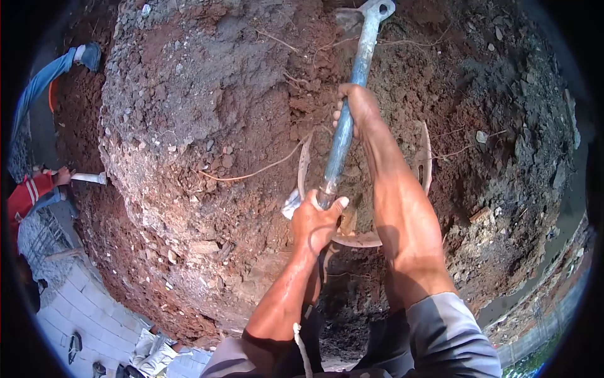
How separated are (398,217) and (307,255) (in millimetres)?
154

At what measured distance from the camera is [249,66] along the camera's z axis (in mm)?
308

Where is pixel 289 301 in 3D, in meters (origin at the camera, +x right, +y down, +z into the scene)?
(-0.023, 0.183, 0.278)

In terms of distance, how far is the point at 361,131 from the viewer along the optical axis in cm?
30.3

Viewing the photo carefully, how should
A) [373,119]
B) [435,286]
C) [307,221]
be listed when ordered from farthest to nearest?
[307,221], [373,119], [435,286]

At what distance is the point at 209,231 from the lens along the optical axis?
1.624ft

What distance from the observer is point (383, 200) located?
261mm

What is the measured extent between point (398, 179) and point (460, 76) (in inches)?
18.06

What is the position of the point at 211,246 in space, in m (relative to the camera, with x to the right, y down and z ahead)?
(-0.276, 0.174, 0.513)

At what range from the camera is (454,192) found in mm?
476

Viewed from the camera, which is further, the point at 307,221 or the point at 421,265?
the point at 307,221

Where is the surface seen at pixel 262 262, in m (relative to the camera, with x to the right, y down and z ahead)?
(-0.156, 0.273, 0.670)

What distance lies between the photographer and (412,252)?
0.729 ft

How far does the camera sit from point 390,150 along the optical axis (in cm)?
26.3

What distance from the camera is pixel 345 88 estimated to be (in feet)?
0.981

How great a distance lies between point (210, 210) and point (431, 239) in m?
0.476

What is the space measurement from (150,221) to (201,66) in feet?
1.564

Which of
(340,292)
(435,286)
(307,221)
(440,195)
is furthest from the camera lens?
(340,292)

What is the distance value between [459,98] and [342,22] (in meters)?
0.383

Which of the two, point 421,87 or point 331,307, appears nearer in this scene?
point 421,87

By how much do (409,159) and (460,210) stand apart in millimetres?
234

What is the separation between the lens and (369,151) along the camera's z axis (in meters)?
0.295
